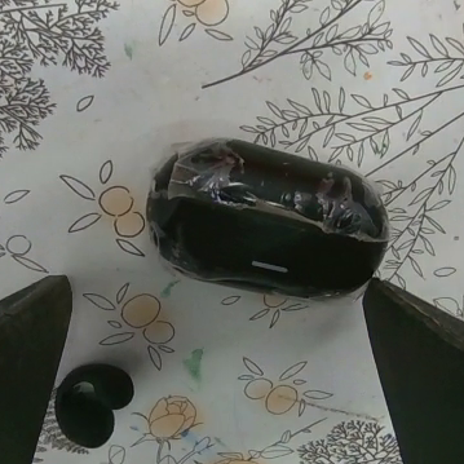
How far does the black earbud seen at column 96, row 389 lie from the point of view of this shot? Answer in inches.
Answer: ~6.3 inches
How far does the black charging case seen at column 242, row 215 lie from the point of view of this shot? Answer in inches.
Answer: ~4.9 inches
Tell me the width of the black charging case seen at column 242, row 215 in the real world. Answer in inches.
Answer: ~1.5 inches
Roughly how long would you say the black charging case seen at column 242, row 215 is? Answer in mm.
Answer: ~64 millimetres
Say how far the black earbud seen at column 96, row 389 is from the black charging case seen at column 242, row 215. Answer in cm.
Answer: ~7.8 centimetres
